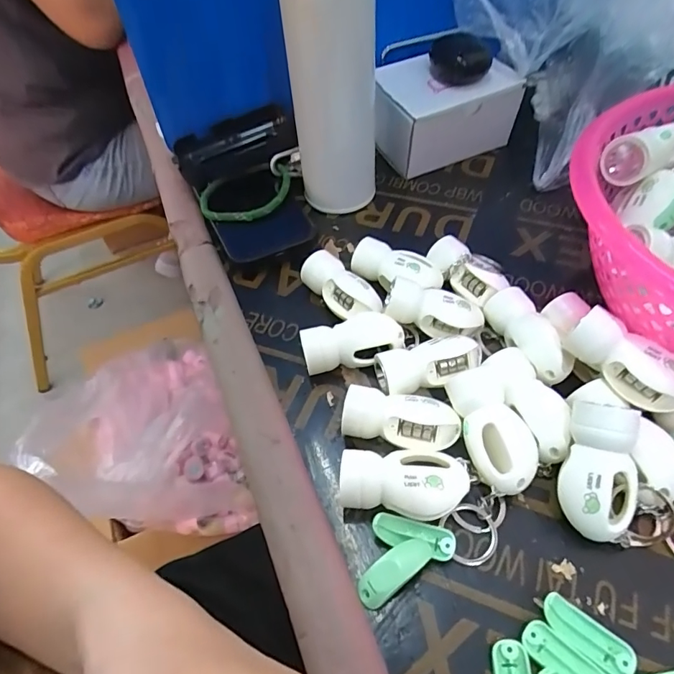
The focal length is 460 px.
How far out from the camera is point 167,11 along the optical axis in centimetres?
32.9

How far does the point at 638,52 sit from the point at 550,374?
0.886ft

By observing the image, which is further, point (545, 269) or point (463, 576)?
point (545, 269)

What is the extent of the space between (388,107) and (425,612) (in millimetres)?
377

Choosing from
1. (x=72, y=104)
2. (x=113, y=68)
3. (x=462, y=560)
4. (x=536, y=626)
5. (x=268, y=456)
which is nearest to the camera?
(x=536, y=626)

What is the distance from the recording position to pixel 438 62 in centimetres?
42.1

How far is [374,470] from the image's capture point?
24.1 centimetres

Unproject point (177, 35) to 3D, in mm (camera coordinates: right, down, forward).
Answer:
(-130, -245, 377)

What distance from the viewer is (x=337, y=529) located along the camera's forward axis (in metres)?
0.25

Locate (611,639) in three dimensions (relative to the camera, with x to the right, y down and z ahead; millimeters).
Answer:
(122, 135, 207)

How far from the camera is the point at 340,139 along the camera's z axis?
0.42 meters

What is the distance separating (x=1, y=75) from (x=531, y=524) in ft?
3.16

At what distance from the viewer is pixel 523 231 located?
15.03 inches

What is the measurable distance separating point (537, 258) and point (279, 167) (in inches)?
9.20

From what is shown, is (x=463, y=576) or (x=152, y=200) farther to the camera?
(x=152, y=200)

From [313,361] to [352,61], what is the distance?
232mm

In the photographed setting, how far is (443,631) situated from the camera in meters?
0.22

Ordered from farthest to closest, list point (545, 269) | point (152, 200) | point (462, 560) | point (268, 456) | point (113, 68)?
point (152, 200) > point (113, 68) > point (545, 269) > point (268, 456) > point (462, 560)

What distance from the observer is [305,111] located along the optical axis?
0.39 m

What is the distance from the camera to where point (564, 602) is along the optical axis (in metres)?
0.21

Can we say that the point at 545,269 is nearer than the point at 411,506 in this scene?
No

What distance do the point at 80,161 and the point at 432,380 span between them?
863 mm

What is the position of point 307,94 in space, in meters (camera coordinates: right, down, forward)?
(-0.024, -0.197, 0.378)
